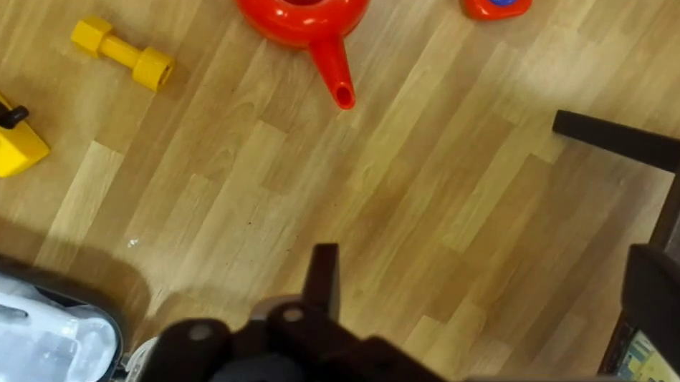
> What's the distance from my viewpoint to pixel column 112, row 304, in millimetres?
About 470 millimetres.
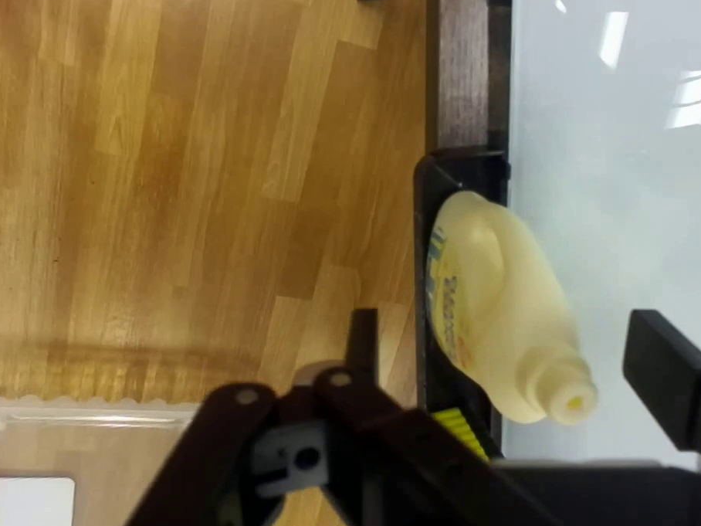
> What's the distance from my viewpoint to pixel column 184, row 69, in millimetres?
About 356 millimetres.
